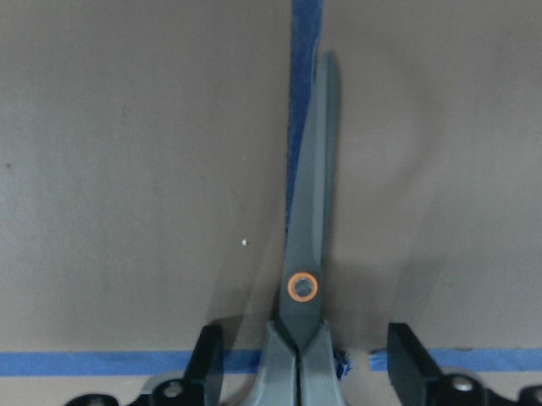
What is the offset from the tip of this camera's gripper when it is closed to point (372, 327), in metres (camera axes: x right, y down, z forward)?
(0.026, -0.009, -0.006)

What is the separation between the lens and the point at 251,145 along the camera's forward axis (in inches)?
5.53

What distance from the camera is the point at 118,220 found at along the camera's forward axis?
5.61 inches

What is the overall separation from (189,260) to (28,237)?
0.191ft

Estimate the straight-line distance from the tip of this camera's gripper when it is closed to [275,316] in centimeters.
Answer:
2.1

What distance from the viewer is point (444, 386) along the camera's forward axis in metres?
0.108

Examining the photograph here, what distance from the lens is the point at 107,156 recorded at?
0.139 metres

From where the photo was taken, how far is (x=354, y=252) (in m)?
0.149

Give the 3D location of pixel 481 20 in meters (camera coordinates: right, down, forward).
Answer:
(0.073, -0.064, 0.137)

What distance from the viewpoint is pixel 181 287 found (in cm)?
14.8

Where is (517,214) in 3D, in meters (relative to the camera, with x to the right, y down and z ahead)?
(0.093, 0.004, 0.149)

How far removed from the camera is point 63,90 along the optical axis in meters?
0.134

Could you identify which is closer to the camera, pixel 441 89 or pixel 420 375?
pixel 420 375

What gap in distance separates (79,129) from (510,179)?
15.7cm

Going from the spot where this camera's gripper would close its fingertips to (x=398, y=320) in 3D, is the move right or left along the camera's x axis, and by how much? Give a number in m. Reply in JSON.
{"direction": "right", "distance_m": 0.037}

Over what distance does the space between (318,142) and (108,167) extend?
0.074 m

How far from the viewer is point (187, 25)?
133mm

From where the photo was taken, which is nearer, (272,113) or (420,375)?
(420,375)

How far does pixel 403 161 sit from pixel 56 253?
0.131 m

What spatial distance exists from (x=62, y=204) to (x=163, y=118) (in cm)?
4.8

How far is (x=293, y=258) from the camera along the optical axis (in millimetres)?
145

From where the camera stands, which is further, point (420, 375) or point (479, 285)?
point (479, 285)

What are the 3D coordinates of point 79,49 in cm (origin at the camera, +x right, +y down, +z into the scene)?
(-6.6, -5.2, 13.2)
